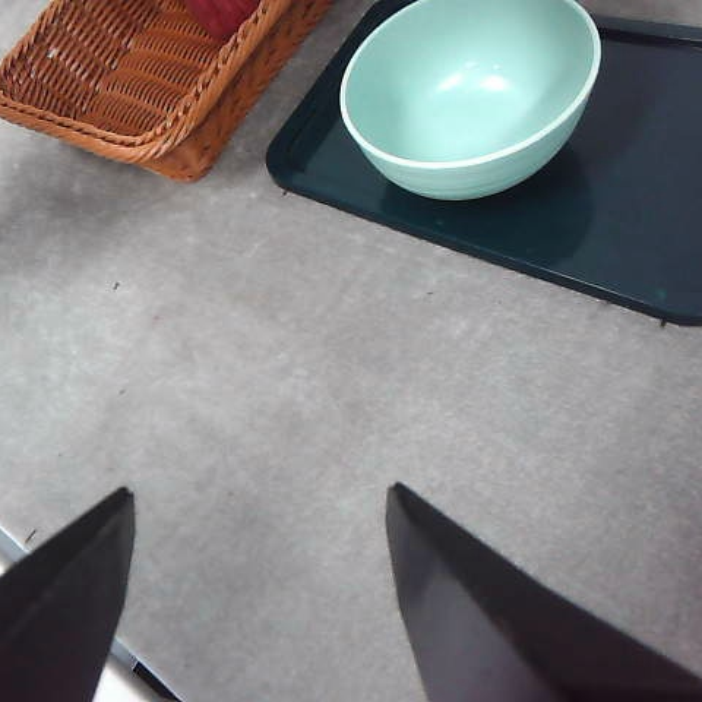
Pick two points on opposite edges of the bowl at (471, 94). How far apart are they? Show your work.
Real size ≈ 11.4 cm
Opposite edges: (340, 100), (587, 100)
Apparent size = 587 − 340 = 247 px
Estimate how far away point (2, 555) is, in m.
0.366
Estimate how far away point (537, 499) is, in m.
0.278
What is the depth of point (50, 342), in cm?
42.1
